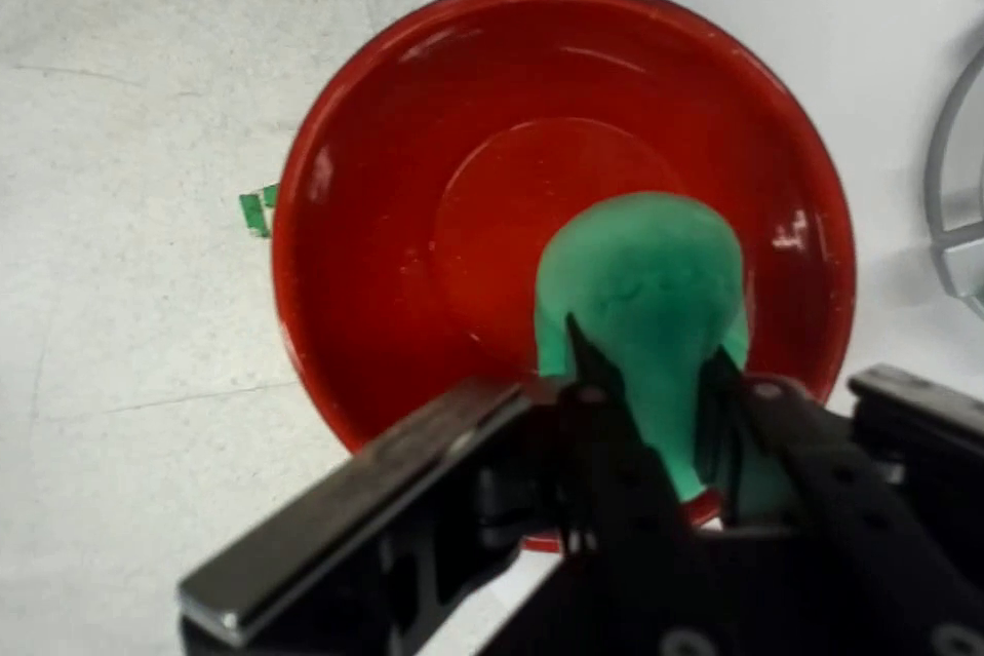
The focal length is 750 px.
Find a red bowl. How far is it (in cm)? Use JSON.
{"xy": [553, 94], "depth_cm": 22.4}
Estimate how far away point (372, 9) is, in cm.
73.4
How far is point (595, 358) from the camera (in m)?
0.15
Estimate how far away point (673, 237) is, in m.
0.16
